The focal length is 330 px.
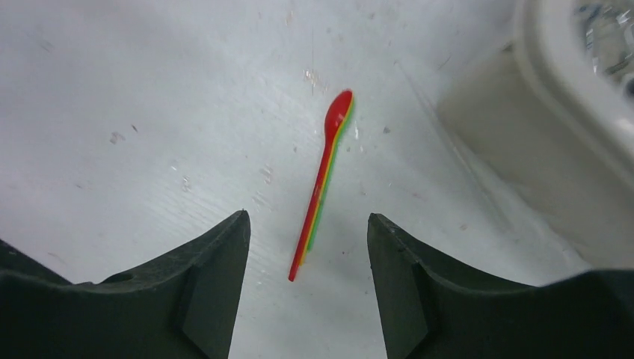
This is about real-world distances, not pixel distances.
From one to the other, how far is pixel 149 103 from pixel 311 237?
0.155 m

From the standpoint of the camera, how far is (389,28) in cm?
24.2

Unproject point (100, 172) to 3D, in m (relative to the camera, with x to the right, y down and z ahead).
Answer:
(-0.158, -0.005, 0.238)

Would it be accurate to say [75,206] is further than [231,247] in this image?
Yes

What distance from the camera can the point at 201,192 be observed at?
24.0cm

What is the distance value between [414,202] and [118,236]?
0.222m

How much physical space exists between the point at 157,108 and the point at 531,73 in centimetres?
23.0

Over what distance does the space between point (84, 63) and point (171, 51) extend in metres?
0.064

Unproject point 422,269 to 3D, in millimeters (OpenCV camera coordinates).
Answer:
(27, 23, 82)

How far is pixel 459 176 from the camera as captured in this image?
24.5 cm

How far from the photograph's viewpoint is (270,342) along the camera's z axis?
0.243 meters

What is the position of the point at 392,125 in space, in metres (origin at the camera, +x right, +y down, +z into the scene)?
(0.058, -0.040, 0.243)

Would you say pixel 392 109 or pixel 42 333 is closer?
pixel 42 333

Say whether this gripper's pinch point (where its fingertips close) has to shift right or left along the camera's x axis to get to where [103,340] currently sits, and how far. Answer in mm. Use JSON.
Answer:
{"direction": "left", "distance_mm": 30}

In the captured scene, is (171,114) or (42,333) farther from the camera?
(171,114)

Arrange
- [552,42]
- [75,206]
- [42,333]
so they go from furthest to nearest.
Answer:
[75,206], [552,42], [42,333]

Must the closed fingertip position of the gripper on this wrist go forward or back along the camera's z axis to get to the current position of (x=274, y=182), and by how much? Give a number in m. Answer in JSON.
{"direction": "forward", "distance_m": 0.092}

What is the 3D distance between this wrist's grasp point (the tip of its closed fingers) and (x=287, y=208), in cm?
9.4

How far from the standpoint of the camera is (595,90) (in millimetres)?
108

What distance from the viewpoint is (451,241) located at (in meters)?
0.245

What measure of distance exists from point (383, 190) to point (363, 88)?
77 mm

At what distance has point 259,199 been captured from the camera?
0.241m

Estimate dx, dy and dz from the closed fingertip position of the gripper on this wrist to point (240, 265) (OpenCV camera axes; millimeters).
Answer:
(-26, 16, -23)

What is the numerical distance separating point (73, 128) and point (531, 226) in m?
0.352

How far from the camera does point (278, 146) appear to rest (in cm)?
24.1

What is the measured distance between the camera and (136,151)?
0.782 ft

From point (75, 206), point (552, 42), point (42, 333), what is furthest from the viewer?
point (75, 206)
